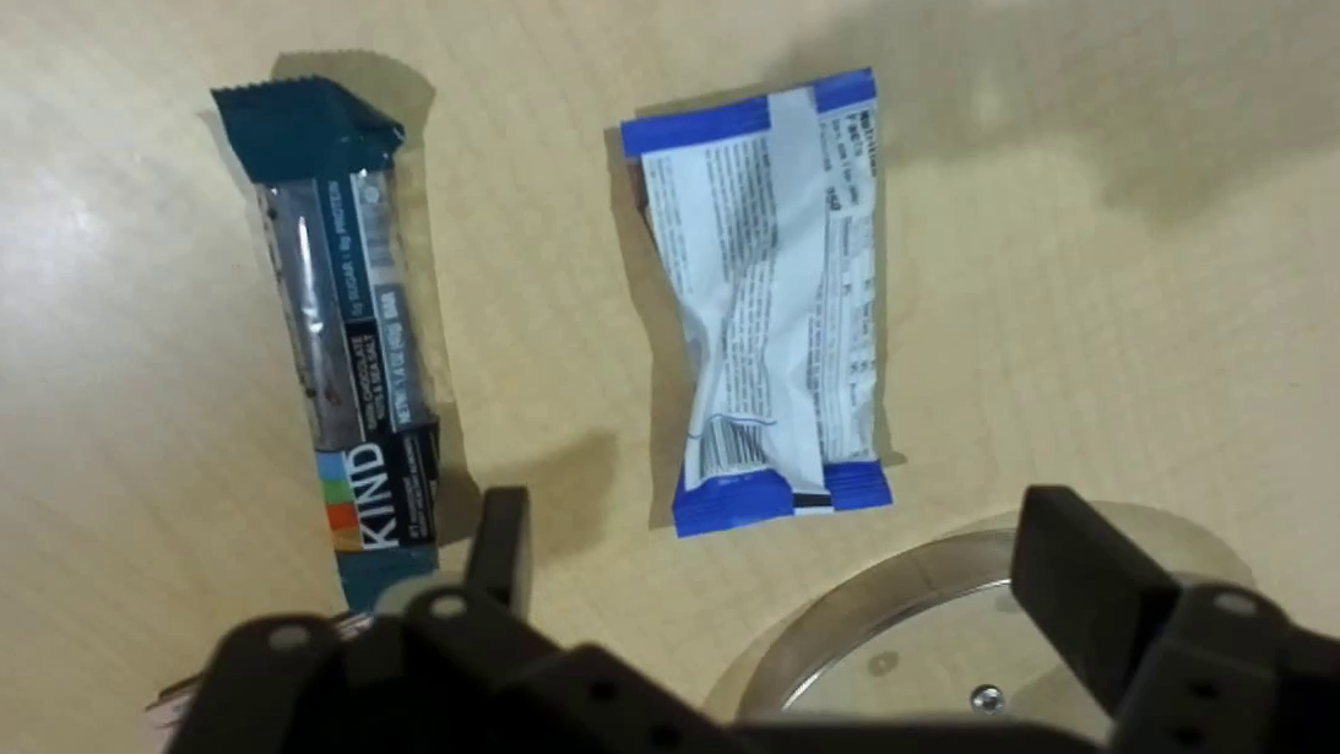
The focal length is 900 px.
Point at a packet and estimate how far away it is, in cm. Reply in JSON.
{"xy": [754, 169], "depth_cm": 24.5}
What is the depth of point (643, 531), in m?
0.317
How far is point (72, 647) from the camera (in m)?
0.320
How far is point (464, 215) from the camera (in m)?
0.260
